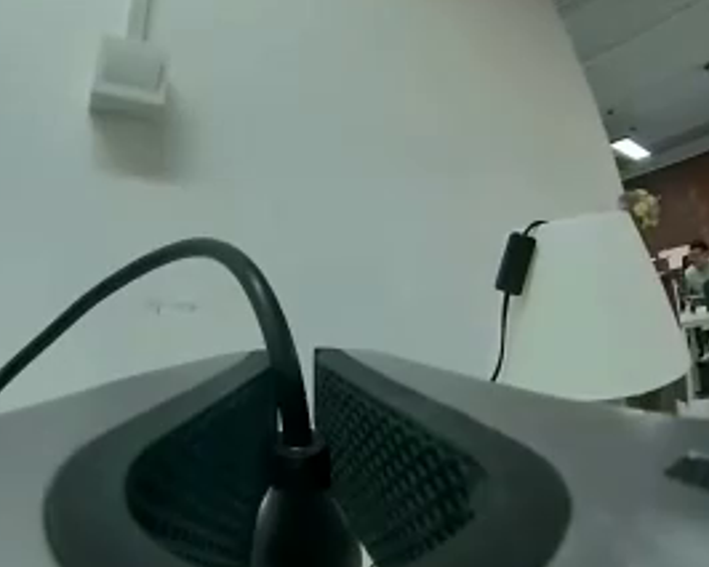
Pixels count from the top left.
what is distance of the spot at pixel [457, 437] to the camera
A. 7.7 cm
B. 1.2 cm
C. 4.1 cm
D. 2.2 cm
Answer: A.
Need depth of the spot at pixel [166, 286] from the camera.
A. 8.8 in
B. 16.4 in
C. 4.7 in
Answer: B.
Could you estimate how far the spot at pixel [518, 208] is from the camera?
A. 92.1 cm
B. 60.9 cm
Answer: A.
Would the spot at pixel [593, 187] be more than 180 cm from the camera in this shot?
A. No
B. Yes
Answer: A.
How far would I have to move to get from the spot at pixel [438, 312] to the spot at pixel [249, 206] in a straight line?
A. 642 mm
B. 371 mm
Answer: B.
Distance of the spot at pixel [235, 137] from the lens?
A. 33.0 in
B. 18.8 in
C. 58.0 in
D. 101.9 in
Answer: B.
